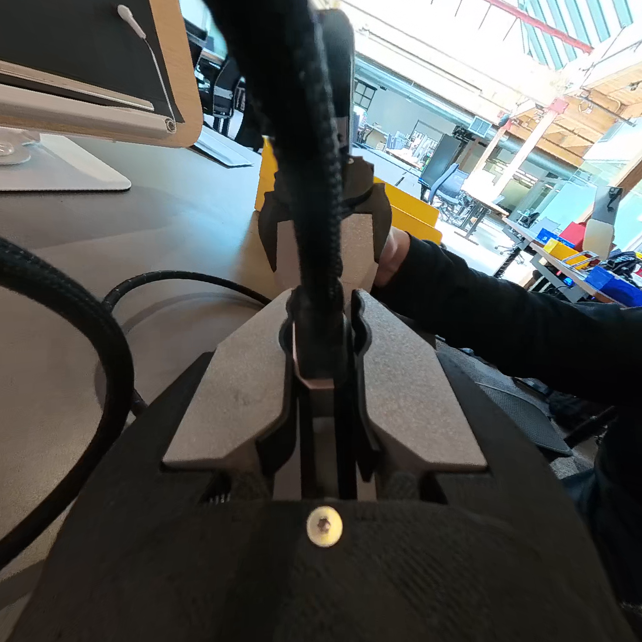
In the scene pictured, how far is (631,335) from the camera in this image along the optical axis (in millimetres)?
325

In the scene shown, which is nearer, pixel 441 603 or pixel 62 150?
pixel 441 603

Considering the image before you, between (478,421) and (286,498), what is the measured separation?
0.13 meters

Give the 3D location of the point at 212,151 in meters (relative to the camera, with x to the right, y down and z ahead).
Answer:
(-0.221, -0.348, 0.611)

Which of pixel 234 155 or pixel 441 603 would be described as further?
pixel 234 155

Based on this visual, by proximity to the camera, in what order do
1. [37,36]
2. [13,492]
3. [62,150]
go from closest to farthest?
[13,492] < [37,36] < [62,150]

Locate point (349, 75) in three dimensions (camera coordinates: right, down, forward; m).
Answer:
(0.017, -0.138, 0.166)

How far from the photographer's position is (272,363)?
0.09 m

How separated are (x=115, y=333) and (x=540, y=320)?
41.1 cm

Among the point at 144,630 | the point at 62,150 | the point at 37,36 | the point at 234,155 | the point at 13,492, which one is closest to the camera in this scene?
the point at 144,630

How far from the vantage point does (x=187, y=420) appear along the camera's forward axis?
0.07 meters

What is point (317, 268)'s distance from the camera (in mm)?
69

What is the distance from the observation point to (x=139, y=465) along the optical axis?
0.06 meters

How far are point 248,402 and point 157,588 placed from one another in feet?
0.13

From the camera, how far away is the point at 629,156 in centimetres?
413.6

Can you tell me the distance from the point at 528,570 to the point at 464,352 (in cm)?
168.5

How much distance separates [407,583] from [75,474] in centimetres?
10.6

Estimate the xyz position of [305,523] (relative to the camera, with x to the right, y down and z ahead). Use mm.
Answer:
(-2, 34, 51)

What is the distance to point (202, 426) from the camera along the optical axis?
0.235 ft

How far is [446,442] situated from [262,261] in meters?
0.32

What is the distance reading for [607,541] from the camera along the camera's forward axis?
27.7cm

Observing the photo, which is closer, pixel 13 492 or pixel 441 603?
pixel 441 603

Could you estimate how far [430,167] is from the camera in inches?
191.82
